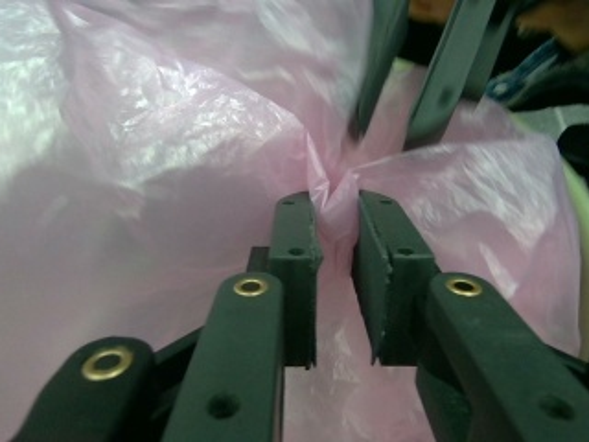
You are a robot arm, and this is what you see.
Question: What's the z-distance of point (x=508, y=161) from the camera? (in inches)
Answer: around 4.1 in

Question: What's farther from the viewpoint: point (x=11, y=212) or point (x=420, y=181)?
Answer: point (x=11, y=212)

Question: depth of point (x=256, y=185)
(in inches)
Answer: around 5.4 in

Question: Depth to point (x=262, y=111), please. (in inches)
Answer: around 5.5 in

Question: Let me know the depth of point (x=65, y=334). (in inches)
Answer: around 5.2 in

Question: What's the distance to point (x=199, y=256) from the camera position? (in inches)
Answer: around 5.5 in

Question: How long would a straight line from point (x=256, y=185) to point (x=420, y=181) be? (in inches)
Answer: around 2.1 in

Question: How far do you reckon point (x=199, y=256) is from point (x=508, y=161)? (in inches)
Answer: around 4.0 in

